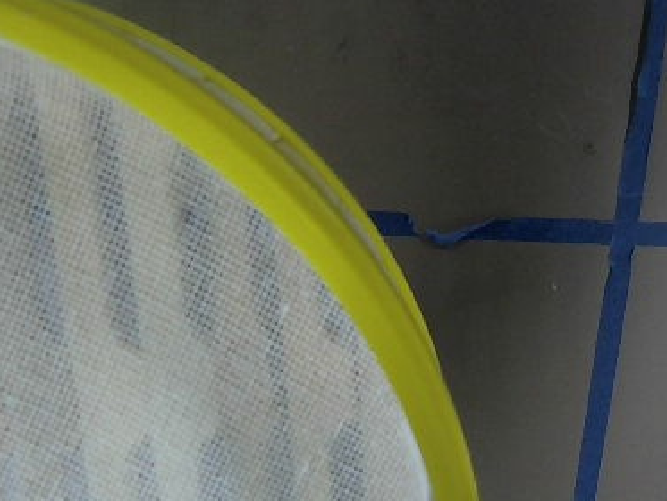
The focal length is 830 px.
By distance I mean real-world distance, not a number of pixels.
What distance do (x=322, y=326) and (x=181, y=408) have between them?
0.131ft

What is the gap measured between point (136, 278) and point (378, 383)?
0.054 m

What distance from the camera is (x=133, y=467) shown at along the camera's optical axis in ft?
0.612

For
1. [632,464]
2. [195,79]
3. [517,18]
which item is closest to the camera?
[195,79]

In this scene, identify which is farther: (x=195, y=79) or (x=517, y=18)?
(x=517, y=18)

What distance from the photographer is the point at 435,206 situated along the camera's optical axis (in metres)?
0.318

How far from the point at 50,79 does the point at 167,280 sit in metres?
0.044

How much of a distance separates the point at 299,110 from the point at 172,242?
15.1 centimetres

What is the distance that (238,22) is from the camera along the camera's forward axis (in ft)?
0.984

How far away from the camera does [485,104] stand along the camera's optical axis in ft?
1.003

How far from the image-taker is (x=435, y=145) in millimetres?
311

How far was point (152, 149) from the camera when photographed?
0.162 m

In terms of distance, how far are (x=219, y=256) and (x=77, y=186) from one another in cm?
3.1

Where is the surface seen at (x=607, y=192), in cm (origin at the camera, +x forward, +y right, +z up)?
(31.4, 10.6, 2.3)

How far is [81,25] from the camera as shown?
12.3cm

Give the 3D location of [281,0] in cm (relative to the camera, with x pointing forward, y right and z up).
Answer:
(29.7, -1.8, 8.8)

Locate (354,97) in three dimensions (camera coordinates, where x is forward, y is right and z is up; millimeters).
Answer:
(307, 8, 56)

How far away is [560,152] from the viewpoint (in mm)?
310

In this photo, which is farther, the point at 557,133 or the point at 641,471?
the point at 641,471

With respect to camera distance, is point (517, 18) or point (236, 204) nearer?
point (236, 204)

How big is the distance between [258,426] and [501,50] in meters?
0.183

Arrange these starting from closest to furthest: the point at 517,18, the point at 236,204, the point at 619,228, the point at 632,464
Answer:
the point at 236,204 → the point at 517,18 → the point at 619,228 → the point at 632,464

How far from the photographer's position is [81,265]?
0.574 ft
